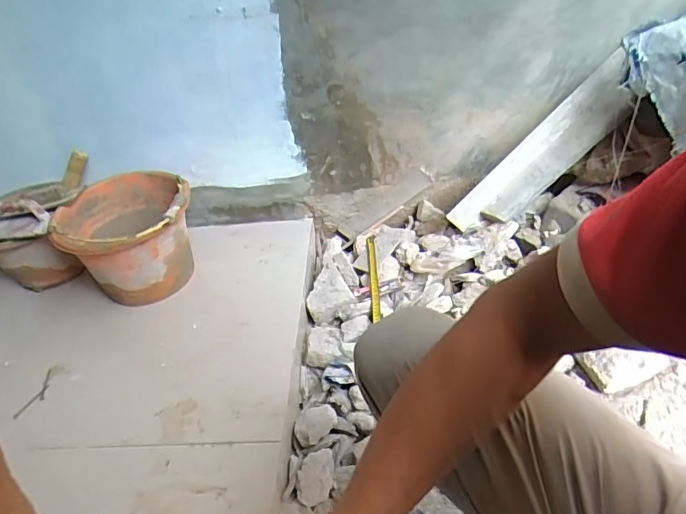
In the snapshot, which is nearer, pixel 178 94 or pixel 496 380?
pixel 496 380

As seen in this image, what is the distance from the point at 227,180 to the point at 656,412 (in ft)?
3.177

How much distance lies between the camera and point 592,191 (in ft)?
3.257

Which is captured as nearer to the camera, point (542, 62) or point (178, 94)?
point (542, 62)

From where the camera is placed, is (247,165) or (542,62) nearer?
(542,62)

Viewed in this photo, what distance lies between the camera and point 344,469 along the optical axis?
0.772 metres

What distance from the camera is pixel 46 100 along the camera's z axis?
1102 millimetres

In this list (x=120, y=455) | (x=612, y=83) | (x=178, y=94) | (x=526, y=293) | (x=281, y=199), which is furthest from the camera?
(x=281, y=199)

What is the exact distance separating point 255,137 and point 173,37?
0.255 meters

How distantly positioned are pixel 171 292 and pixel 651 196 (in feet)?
3.161

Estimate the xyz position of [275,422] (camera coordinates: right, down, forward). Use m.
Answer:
(-0.108, 0.264, 0.779)

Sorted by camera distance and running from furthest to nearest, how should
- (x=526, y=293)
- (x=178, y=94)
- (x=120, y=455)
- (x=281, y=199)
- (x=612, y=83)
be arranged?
(x=281, y=199) > (x=178, y=94) > (x=612, y=83) > (x=120, y=455) > (x=526, y=293)

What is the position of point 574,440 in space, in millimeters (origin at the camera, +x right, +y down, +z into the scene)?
(187, 148, 394)

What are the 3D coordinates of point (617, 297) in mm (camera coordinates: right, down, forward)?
(151, 23, 268)

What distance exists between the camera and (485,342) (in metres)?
0.341

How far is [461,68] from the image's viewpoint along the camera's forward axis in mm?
988

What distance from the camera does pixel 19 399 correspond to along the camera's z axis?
0.896 m

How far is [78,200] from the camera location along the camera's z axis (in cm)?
105.8

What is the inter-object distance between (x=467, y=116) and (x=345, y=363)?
0.592 m

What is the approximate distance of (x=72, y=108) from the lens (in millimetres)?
1102

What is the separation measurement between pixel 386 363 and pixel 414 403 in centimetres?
8.4

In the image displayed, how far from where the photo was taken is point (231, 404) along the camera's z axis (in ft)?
2.665
